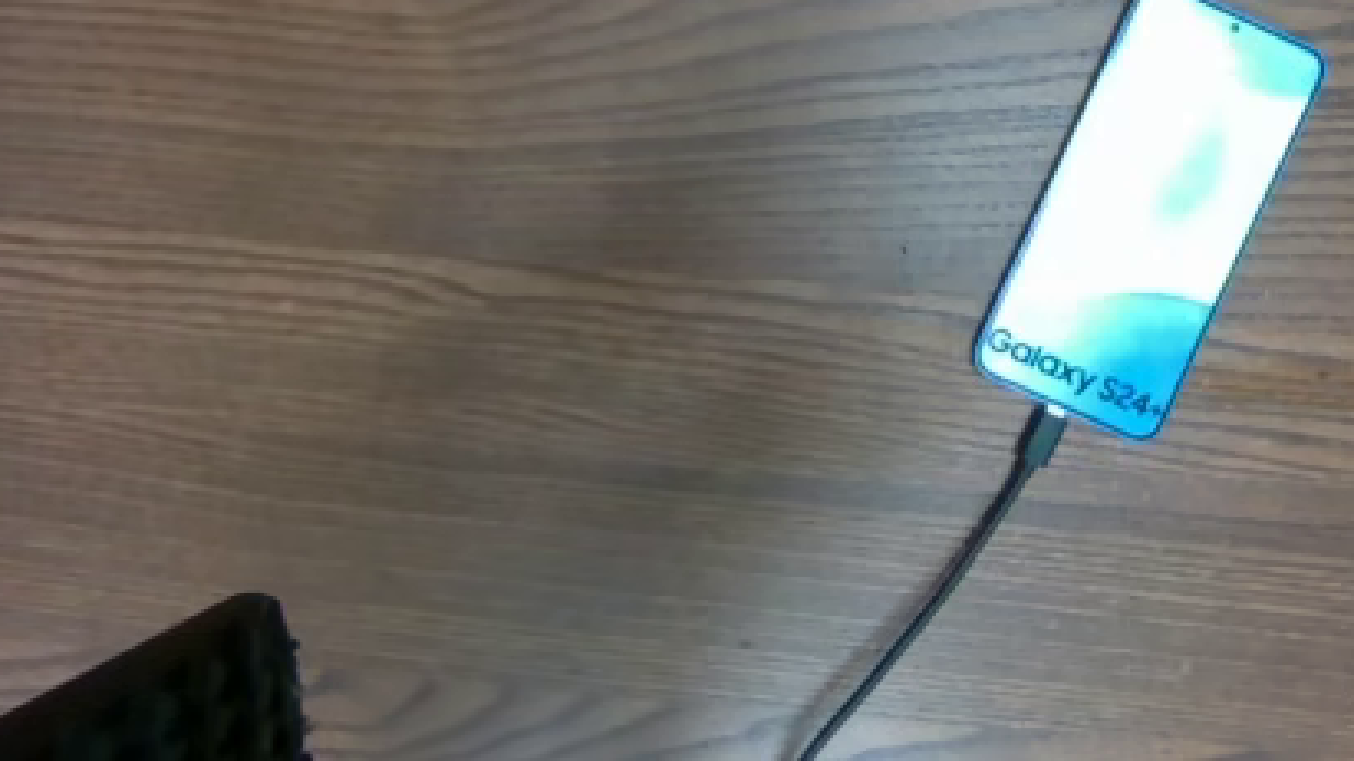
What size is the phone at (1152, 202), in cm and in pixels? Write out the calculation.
Physical size: about 15.7 cm
Edges: (1059, 407), (1238, 14)
Size in pixels = sqrt((1238 - 1059)^2 + (407 - 14)^2) = 432 px
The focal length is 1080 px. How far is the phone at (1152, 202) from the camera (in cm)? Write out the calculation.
Distance from the camera = focal length * physical size / size in pixels = 1080 * 15.7 / 432 = 39.2 cm
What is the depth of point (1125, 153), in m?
0.391
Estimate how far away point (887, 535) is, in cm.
40.7
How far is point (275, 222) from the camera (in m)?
0.399
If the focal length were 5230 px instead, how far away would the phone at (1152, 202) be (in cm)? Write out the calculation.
Distance from the camera = focal length * physical size / size in pixels = 5230 * 15.7 / 432 = 190.1 cm
